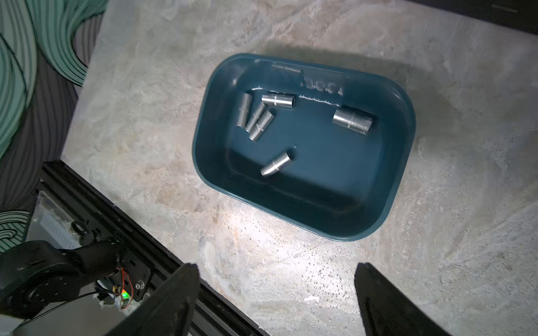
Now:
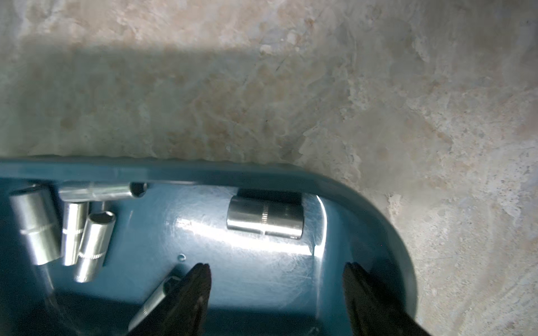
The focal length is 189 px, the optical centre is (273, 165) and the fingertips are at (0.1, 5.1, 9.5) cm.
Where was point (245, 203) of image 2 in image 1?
[345, 109]
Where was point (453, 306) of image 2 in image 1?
[454, 225]
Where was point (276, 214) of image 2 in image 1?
[359, 117]
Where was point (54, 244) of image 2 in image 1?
[245, 121]
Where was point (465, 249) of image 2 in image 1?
[466, 183]
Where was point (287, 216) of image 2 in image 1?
[364, 119]
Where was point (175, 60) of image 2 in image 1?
[326, 55]
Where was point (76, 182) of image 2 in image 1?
[271, 92]
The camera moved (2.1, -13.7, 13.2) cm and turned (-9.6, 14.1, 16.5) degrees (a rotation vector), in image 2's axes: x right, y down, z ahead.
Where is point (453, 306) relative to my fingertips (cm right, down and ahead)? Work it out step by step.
In image 1: (454, 225)
Lens distortion: small
With the camera's turn undone = (454, 225) rotated by (9.6, -14.1, -16.5) degrees = (382, 147)
Parallax in y = 147 − 306 = -159 px
Pixels from centre = 147 − 165 = -18 px
Depth = (focal length × move down − pixels from centre × move ahead) / parallax = (189 × (-13.7) − (-18) × 13.2) / (-159) = (-2589.3 − (-237.6)) / (-159) = -2351.7 / (-159) = 14.8 cm
Right of the camera ≈ 14.1 cm
Down from the camera ≈ 10.4 cm
Offset = (right, down, depth) − fingertips = (14.1, 10.4, 14.8) − (0.1, 5.1, 9.5) = (14.0, 5.3, 5.3) cm
Would closing now pinch that exact spot? no
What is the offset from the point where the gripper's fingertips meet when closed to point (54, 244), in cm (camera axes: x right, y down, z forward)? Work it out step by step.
In image 1: (245, 121)
Lens distortion: small
With the camera's turn undone = (245, 121) rotated by (9.6, -14.1, -16.5) degrees = (174, 100)
Parallax in y = 100 − 244 = -144 px
Pixels from centre = 100 − 165 = -65 px
Depth = (focal length × move down − pixels from centre × move ahead) / parallax = (189 × (-13.7) − (-65) × 13.2) / (-144) = (-2589.3 − (-858)) / (-144) = -1731.3 / (-144) = 12.0 cm
Right of the camera ≈ -13.9 cm
Down from the camera ≈ 4.7 cm
Offset = (right, down, depth) − fingertips = (-13.9, 4.7, 12.0) − (0.1, 5.1, 9.5) = (-14.0, -0.4, 2.5) cm
Would closing now pinch that exact spot? no
